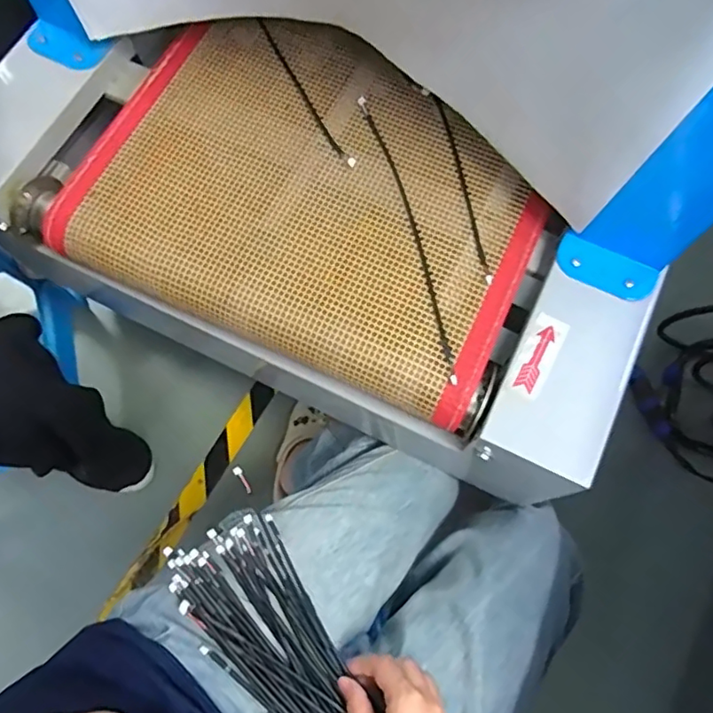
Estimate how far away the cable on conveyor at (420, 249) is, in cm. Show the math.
Edge pixels: (363, 96), (456, 382)
True size ≈ 25.7 cm
Apparent size = √((456 − 363)² + (382 − 96)²) = 301 px
Focal length ≈ 570 px
Distance = focal length × true size / apparent size = 570 × 25.7 / 301 = 48.7 cm
